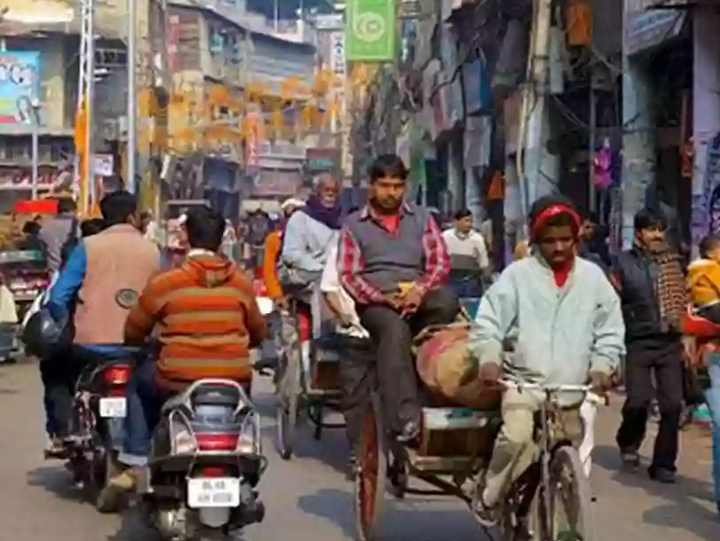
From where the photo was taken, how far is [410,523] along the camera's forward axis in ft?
31.7

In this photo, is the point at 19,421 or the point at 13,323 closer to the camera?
the point at 19,421

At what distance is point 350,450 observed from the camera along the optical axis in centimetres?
1277

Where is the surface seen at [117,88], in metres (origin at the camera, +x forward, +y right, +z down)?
(54.37, -8.12, -6.09)

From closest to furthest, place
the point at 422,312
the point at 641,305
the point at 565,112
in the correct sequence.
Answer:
the point at 422,312
the point at 641,305
the point at 565,112

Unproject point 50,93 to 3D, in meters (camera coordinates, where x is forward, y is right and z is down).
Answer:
(51.32, -9.76, -5.58)

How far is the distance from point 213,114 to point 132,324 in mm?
65913

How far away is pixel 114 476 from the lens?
923cm

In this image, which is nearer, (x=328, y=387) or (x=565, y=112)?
(x=328, y=387)

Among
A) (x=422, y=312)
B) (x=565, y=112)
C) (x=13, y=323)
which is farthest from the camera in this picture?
(x=565, y=112)

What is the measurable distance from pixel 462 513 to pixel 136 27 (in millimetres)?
38392

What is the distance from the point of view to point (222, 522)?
24.7 feet

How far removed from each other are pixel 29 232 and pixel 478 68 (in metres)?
11.2

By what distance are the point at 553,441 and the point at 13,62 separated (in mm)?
44623

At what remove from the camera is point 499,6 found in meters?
28.4

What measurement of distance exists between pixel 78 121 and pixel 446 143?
9.23 meters

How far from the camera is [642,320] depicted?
1133cm

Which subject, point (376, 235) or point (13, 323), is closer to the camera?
point (376, 235)

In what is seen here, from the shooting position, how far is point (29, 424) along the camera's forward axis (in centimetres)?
1463

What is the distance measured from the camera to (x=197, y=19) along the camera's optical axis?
7292cm

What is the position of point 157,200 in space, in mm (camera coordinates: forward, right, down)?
(61023, -7608, -2608)

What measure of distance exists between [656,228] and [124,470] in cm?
425

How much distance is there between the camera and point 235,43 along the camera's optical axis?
78.8 meters
